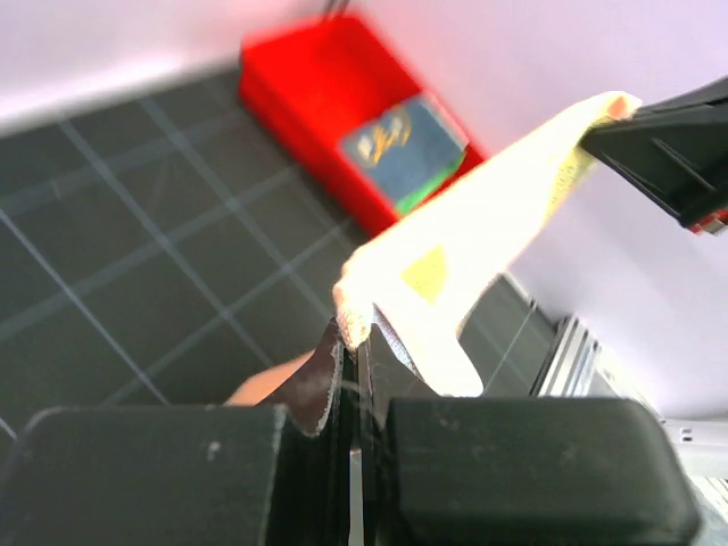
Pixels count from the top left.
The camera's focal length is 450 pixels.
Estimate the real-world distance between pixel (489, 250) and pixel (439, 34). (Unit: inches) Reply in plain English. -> Going straight from pixel (489, 250) to pixel (439, 34) covers 25.8 inches.
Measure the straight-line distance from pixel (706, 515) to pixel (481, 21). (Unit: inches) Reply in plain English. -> Pixel (481, 21) lies at a distance from pixel (706, 515) of about 38.0 inches.
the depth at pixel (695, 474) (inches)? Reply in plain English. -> The range from the camera to pixel (695, 474) is 19.9 inches.
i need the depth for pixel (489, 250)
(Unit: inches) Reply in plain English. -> The distance from the camera to pixel (489, 250) is 8.3 inches.
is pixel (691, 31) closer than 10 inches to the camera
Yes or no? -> No
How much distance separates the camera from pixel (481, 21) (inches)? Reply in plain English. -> The camera sees pixel (481, 21) at a depth of 27.2 inches.
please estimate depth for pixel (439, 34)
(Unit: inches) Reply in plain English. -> The z-distance from the camera to pixel (439, 34) is 29.0 inches.
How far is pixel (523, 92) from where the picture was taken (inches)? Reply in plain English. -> The picture puts pixel (523, 92) at a depth of 28.1 inches.
